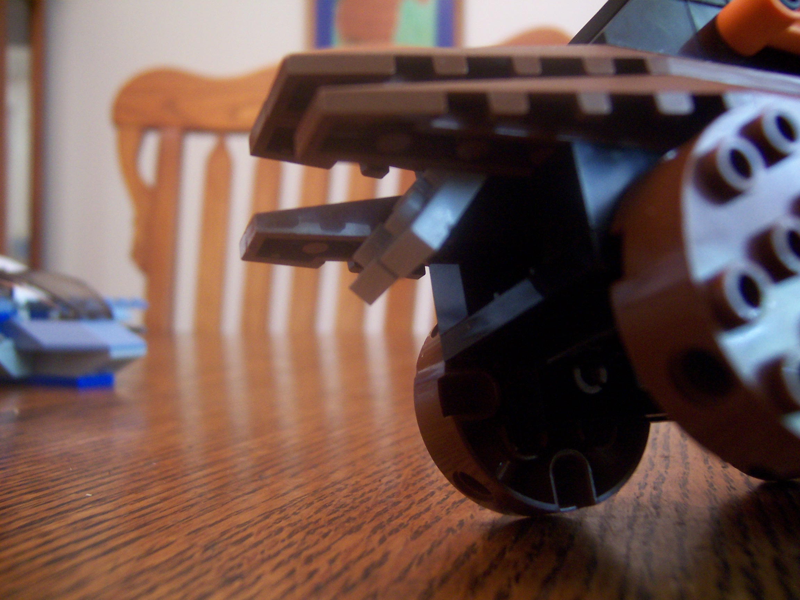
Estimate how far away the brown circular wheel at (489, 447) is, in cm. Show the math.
Endpoints: (416, 365), (639, 462)
Physical size ≈ 3.4 cm
Size in pixels = sqrt((639 - 416)^2 + (462 - 365)^2) = 243 px
Focal length ≈ 760 px
Depth = focal length * physical size / size in pixels = 760 * 3.4 / 243 = 10.6 cm
